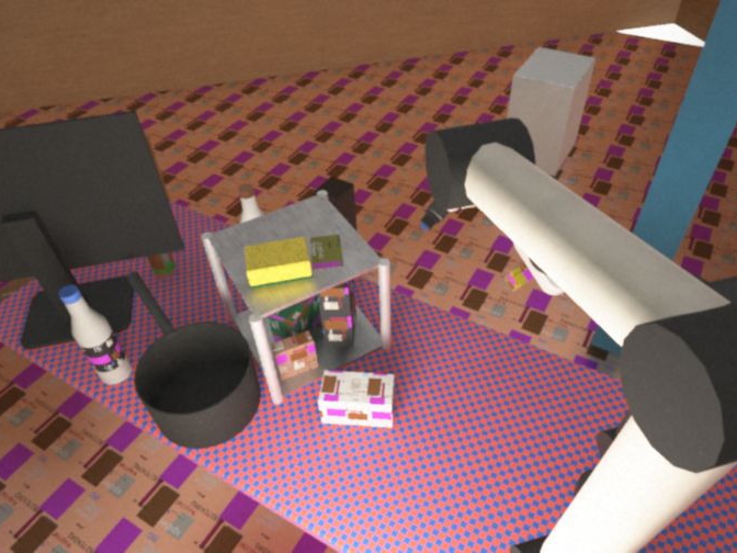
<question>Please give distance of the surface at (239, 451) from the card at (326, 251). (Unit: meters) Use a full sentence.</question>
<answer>The Euclidean distance from the surface at (239, 451) to the card at (326, 251) measures 0.383 metres.</answer>
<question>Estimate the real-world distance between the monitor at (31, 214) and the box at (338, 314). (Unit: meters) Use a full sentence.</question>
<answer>A straight line from the monitor at (31, 214) to the box at (338, 314) would be 0.589 metres long.</answer>
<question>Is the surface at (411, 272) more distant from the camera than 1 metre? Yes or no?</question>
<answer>yes</answer>
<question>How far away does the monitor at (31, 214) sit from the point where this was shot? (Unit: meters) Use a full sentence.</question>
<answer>Along the camera's viewing axis, the monitor at (31, 214) is 1.043 metres out.</answer>
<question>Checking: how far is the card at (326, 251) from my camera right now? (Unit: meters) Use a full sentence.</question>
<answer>From the viewpoint of this photo, the card at (326, 251) is 1.006 metres away.</answer>
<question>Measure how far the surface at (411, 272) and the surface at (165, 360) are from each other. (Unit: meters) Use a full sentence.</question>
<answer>The distance from the surface at (411, 272) to the surface at (165, 360) is 1.666 metres.</answer>
